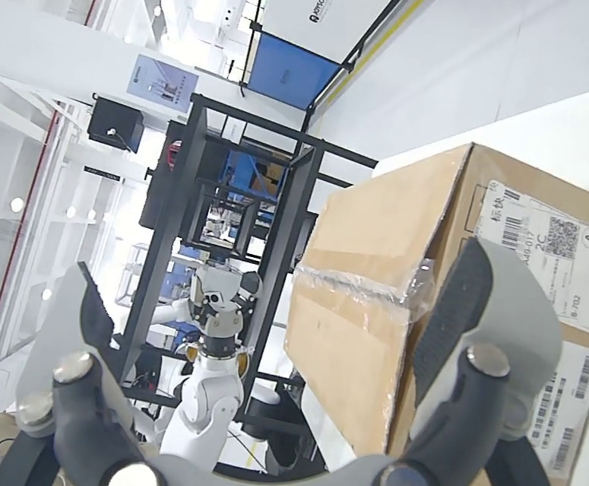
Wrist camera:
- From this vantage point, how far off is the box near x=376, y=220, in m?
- 0.345 m.
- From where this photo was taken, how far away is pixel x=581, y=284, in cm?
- 27.2 cm.
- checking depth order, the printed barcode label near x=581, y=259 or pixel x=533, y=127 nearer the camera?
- The printed barcode label near x=581, y=259.
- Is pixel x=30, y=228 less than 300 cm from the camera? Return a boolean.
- False
